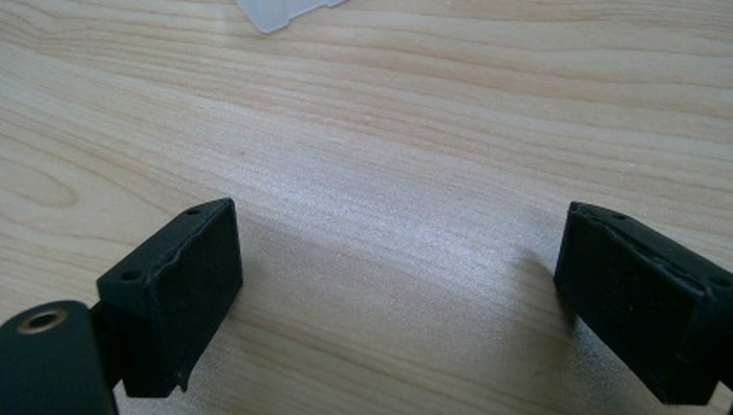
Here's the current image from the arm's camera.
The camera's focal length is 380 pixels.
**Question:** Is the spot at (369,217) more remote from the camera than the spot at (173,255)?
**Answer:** yes

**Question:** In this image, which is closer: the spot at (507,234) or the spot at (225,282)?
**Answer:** the spot at (225,282)

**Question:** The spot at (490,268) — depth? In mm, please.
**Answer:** 103 mm

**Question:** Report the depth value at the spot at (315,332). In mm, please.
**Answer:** 95 mm

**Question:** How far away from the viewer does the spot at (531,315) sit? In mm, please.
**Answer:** 97 mm

